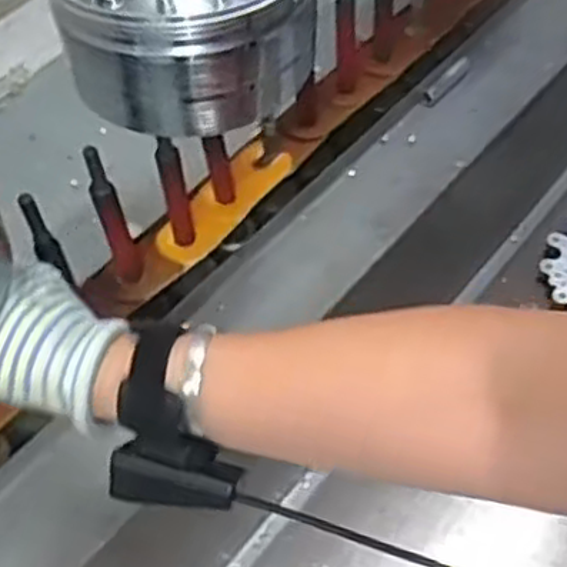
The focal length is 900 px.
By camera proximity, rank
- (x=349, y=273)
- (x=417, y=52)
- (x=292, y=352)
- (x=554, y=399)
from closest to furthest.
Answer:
(x=554, y=399)
(x=292, y=352)
(x=349, y=273)
(x=417, y=52)

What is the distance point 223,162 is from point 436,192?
182 mm

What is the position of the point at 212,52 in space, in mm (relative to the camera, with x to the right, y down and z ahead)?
(-41, -133, 510)

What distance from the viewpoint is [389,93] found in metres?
0.831

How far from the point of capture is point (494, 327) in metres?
0.400

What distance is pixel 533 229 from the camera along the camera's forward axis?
37.67 inches

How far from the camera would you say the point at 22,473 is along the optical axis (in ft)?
1.931

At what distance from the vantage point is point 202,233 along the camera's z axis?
0.702 m

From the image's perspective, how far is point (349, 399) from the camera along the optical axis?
16.43 inches

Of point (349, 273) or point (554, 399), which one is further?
point (349, 273)

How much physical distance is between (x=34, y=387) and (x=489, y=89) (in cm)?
53.8

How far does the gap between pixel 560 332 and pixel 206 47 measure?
0.844ft

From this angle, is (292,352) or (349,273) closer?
(292,352)

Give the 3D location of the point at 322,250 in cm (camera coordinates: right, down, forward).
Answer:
(3.0, -2.7, 70.6)

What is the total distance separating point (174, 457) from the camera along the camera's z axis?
18.92 inches

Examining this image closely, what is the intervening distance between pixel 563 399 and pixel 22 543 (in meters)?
0.365

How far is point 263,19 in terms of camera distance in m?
0.516

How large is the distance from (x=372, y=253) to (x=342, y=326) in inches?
10.69

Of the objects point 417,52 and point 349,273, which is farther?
point 417,52

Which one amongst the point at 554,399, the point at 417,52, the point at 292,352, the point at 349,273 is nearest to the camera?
the point at 554,399

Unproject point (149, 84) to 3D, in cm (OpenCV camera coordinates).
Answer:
(-7.9, -11.8, 52.7)

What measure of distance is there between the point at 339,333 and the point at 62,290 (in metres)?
0.167

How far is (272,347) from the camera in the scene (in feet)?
1.446
